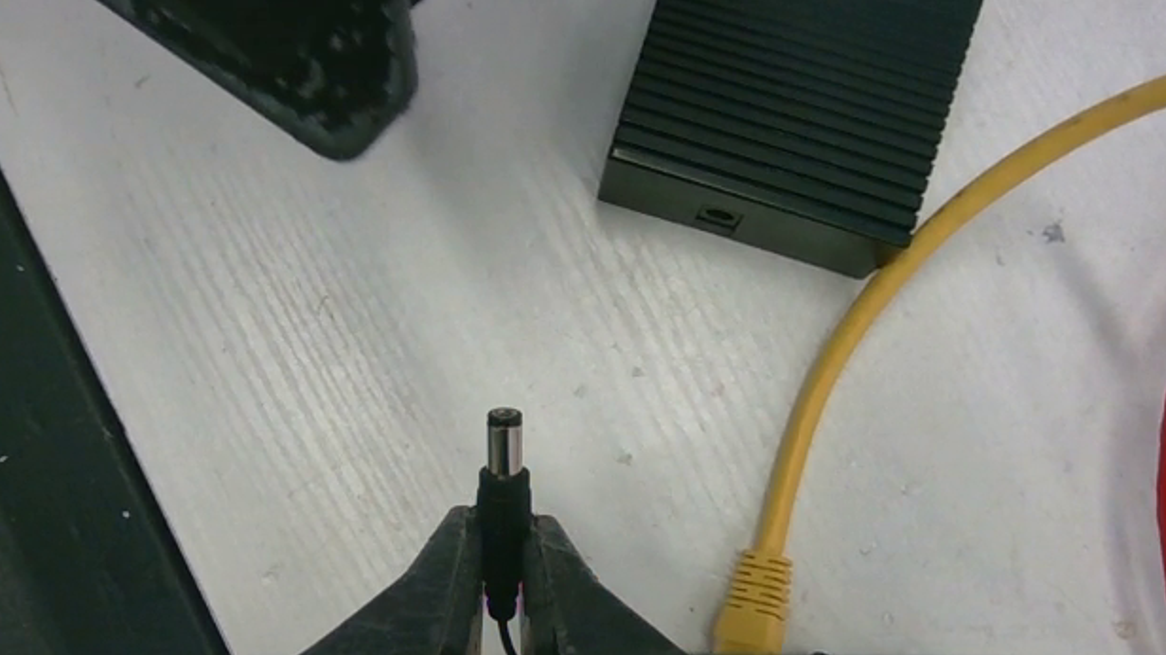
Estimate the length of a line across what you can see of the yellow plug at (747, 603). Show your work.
Actual span ≈ 1.4 cm
Opposite edges: (725, 601), (787, 609)
Apparent span = √((787 - 725)² + (609 - 601)²) = 63 px
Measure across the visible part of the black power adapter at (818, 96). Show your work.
Actual span ≈ 6.4 cm
Opposite edges: (645, 44), (940, 133)
Apparent span = √((940 - 645)² + (133 - 44)²) = 308 px
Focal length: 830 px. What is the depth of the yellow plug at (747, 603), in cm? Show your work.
Depth = focal length × actual span / apparent span = 830 × 1.4 / 63 = 18.4 cm
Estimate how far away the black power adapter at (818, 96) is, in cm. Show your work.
Depth = focal length × actual span / apparent span = 830 × 6.4 / 308 = 17.2 cm
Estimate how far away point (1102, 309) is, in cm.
19.1
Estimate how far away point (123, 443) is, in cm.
20.2
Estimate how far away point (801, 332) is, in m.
0.194
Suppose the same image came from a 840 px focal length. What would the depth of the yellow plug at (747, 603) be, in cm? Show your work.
Depth = focal length × actual span / apparent span = 840 × 1.4 / 63 = 18.7 cm
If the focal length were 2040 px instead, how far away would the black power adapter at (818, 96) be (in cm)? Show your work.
Depth = focal length × actual span / apparent span = 2040 × 6.4 / 308 = 42.4 cm
